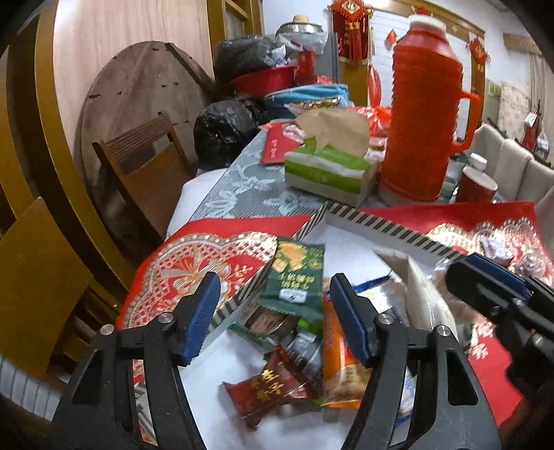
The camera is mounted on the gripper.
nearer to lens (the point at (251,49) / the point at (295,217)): the point at (295,217)
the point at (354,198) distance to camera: 32.3 cm
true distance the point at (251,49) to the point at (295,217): 117.5 cm
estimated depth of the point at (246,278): 23.9 cm
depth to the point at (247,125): 82.1 cm
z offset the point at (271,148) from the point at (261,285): 35.6 cm
